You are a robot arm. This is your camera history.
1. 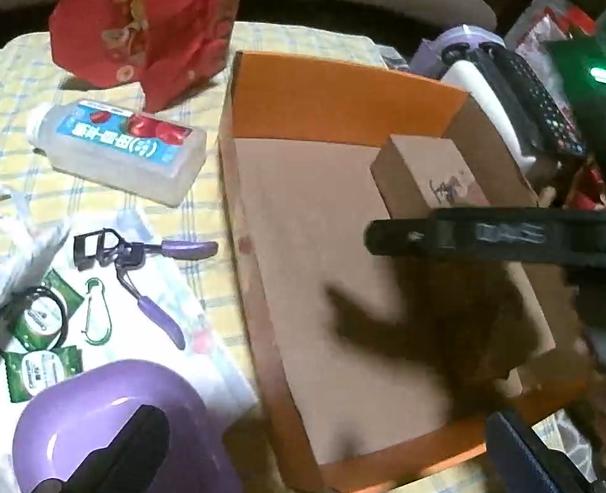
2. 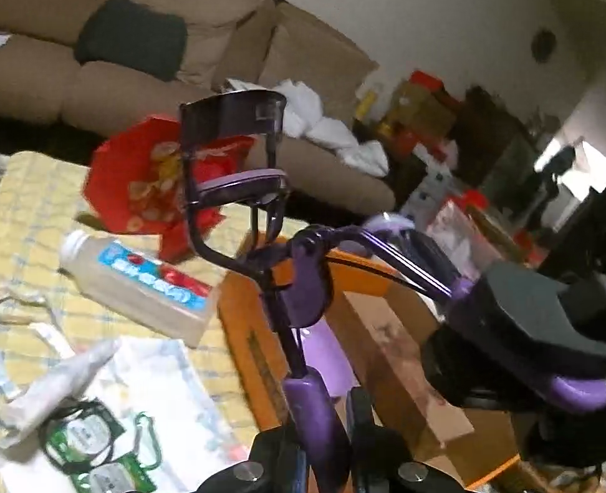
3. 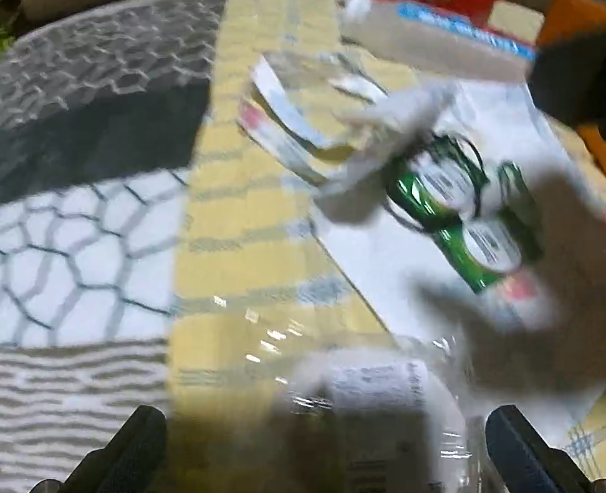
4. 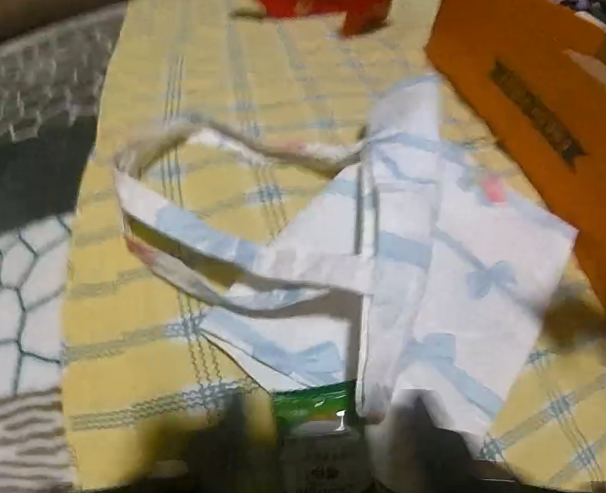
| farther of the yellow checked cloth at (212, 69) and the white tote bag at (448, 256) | the yellow checked cloth |
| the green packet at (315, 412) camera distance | 11.5cm |
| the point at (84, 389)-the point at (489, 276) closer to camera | the point at (84, 389) |
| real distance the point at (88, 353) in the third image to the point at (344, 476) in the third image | 11.2cm |
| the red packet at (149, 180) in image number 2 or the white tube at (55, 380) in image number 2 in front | the white tube |
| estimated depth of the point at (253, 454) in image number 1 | 21.2cm |
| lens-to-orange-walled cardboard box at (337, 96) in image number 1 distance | 32.5cm |
